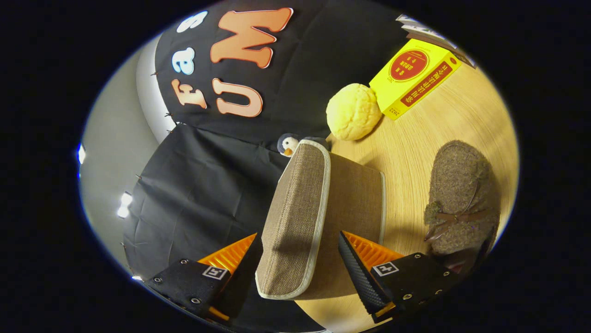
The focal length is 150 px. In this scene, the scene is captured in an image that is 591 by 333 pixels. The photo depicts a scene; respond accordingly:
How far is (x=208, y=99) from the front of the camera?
0.70 m

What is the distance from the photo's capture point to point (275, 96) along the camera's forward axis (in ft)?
2.05

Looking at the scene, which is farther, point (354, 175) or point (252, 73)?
point (252, 73)

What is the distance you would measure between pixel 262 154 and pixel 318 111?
597 mm

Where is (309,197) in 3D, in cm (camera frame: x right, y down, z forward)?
(1.0, 3.0, 16.0)

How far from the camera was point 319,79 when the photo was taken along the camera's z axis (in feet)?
1.61

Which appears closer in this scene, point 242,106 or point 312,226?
point 312,226

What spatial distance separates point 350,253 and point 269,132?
0.93m

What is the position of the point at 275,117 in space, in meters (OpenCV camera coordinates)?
(-0.132, -0.346, 0.776)

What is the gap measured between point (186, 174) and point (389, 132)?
1.28 meters

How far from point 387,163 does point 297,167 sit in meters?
0.20

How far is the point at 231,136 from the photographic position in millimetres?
1094

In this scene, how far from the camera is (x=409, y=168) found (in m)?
0.20

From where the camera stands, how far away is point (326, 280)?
0.454 feet

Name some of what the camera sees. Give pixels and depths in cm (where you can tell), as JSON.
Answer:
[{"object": "beige woven-fabric storage box lid", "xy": [296, 217], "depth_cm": 14.8}, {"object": "yellow rectangular book", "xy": [413, 76]}, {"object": "small penguin plush toy", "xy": [288, 144], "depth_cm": 55.1}, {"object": "light wooden table", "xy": [415, 152], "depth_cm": 19.7}, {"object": "small bow", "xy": [457, 216]}, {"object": "brown fabric storage box", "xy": [358, 199], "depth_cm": 20.5}]

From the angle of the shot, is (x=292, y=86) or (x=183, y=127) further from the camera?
(x=183, y=127)

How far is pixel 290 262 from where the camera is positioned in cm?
12.6

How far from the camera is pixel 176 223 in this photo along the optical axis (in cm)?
76.2
